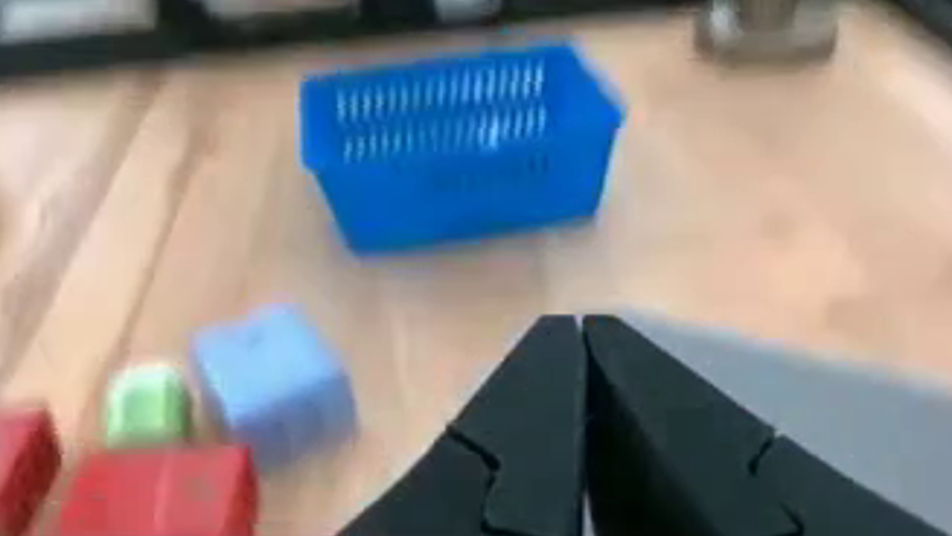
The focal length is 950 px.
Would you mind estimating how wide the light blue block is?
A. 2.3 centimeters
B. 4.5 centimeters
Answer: B.
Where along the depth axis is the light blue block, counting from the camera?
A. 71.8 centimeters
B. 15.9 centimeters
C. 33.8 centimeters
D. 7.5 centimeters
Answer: C.
